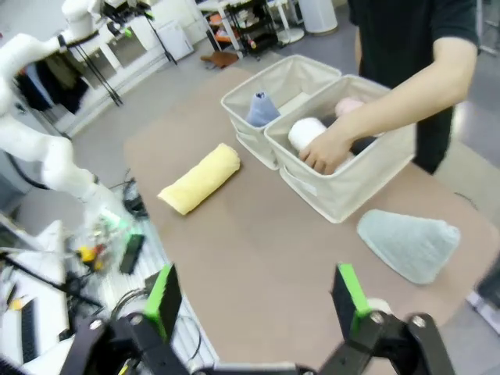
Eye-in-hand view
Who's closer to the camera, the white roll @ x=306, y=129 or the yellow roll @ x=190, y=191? the white roll
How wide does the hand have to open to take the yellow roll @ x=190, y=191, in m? approx. 0.082 m
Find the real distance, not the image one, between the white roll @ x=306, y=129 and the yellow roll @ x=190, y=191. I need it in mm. approx. 322 mm
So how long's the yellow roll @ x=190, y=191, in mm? approx. 215 mm
